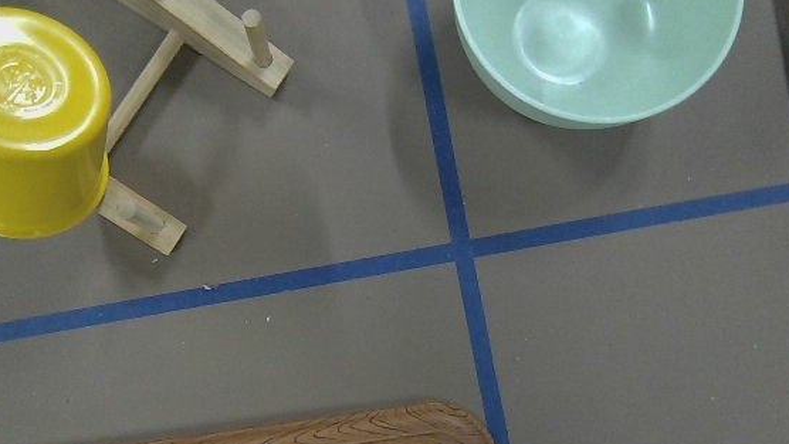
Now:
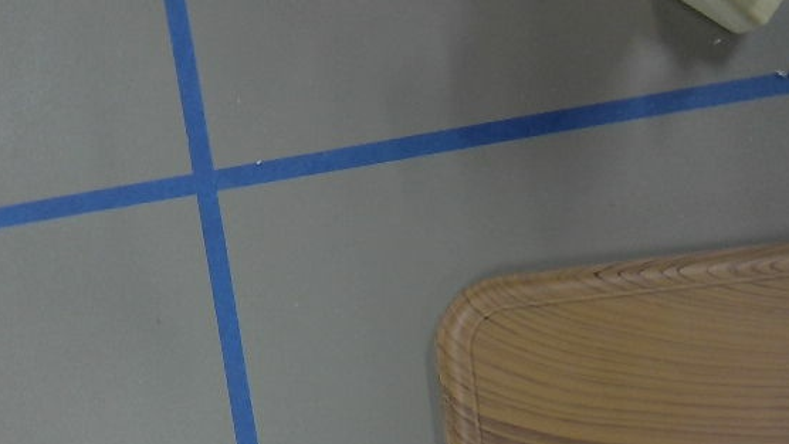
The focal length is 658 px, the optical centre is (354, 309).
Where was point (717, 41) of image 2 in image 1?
[155, 260]
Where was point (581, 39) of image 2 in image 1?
[37, 260]
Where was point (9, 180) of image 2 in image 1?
out of view
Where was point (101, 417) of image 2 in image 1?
out of view
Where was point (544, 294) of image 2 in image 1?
out of view
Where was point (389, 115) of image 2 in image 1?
out of view
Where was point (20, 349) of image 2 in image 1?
out of view
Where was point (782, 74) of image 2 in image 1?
[208, 288]
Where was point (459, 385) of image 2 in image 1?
out of view
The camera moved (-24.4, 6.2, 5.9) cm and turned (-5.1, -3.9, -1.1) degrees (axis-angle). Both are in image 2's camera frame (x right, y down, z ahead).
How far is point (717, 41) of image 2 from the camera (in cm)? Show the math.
Match in image 1: (155, 260)
Lens distortion: small
With the camera's turn undone = (155, 260) rotated by (5.1, 3.9, 1.1) degrees = (203, 199)
Shift in x = 203 − 717 = -514 px
Pixels from centre = 203 − 354 = -151 px
Depth = (focal length × move right − pixels from centre × move ahead) / shift = (658 × (-24.4) − (-151) × 5.9) / (-514) = (-16055.2 − (-890.9)) / (-514) = -15164.3 / (-514) = 29.5 cm
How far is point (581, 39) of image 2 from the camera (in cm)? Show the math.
Match in image 1: (37, 260)
Lens distortion: small
With the camera's turn undone = (37, 260) rotated by (5.1, 3.9, 1.1) degrees = (89, 197)
Shift in x = 89 − 581 = -492 px
Pixels from centre = 89 − 354 = -265 px
Depth = (focal length × move right − pixels from centre × move ahead) / shift = (658 × (-24.4) − (-265) × 5.9) / (-492) = (-16055.2 − (-1563.5)) / (-492) = -14491.7 / (-492) = 29.5 cm
